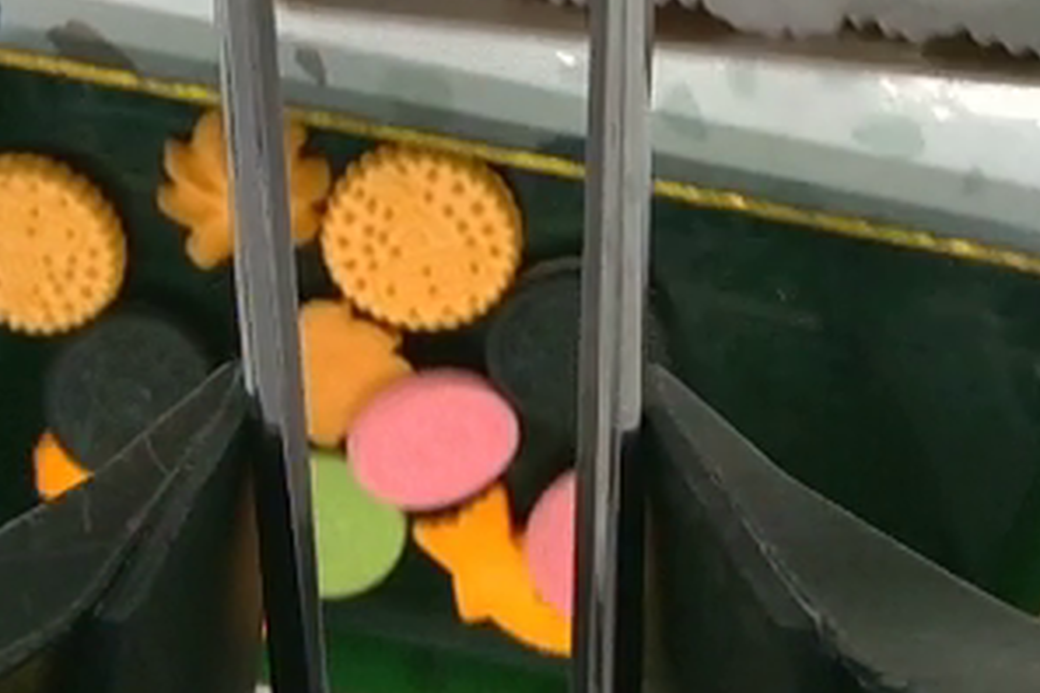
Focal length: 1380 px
**When the orange cookie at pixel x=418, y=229 is pulled away from the dark round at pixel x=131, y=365, which side of the orange cookie goes first, right or left?**
right

**Would a left-to-right scan of this photo reach the dark round before the orange cookie?**
yes

